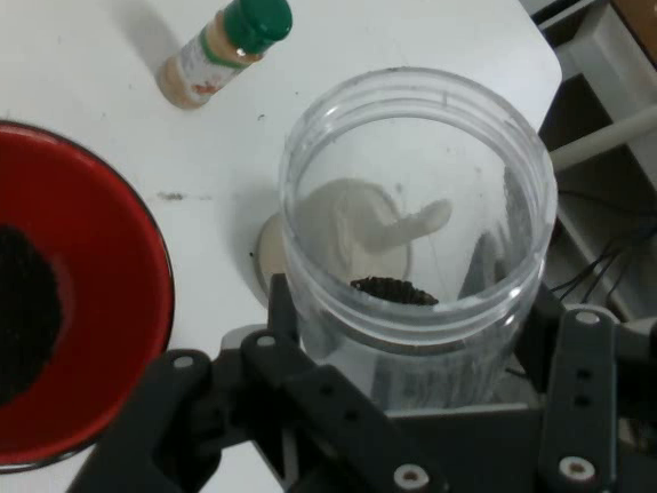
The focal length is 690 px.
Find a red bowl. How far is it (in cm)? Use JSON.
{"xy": [96, 287], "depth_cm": 35.8}
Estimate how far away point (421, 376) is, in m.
0.163
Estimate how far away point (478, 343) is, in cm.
15.8
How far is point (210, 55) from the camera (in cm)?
41.2
